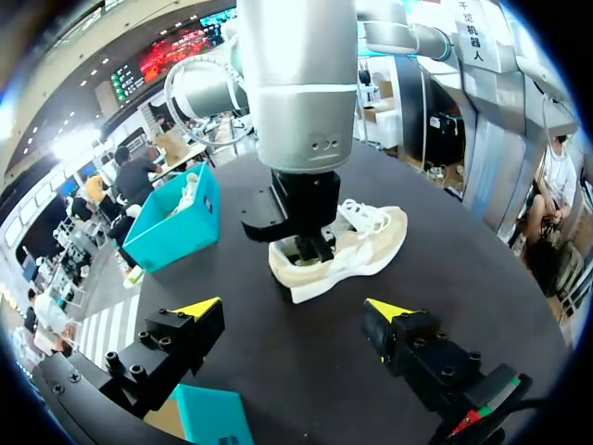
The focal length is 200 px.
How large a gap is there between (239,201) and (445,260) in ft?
2.067

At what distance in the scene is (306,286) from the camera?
1.037 ft

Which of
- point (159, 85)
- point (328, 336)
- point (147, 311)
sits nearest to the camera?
point (328, 336)

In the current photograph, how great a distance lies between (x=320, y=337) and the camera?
286 millimetres

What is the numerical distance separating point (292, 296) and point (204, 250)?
32.6cm

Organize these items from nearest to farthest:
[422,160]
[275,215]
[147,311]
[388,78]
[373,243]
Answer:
[275,215], [373,243], [147,311], [422,160], [388,78]

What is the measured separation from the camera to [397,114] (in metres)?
1.619

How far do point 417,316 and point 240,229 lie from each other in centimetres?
52.5

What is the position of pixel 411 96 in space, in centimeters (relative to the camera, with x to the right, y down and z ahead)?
(118.0, -131.1, 137.7)

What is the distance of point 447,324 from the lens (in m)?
0.222

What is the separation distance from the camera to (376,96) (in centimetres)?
212.4

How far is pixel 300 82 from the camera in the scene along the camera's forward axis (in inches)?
4.17

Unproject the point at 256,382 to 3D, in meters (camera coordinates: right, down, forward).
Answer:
(-0.064, 0.259, 0.248)

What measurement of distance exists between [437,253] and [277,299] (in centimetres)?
34.1

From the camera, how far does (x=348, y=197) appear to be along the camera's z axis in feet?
1.705

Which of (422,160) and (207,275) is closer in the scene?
(207,275)

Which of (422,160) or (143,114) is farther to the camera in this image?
(143,114)

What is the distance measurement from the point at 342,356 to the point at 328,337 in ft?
0.135

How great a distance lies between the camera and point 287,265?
0.961ft

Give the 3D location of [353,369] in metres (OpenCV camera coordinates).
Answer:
(0.090, 0.217, 0.232)

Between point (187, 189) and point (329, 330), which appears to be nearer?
point (329, 330)

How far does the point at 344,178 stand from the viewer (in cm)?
59.4

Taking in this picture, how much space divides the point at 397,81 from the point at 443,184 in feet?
3.681
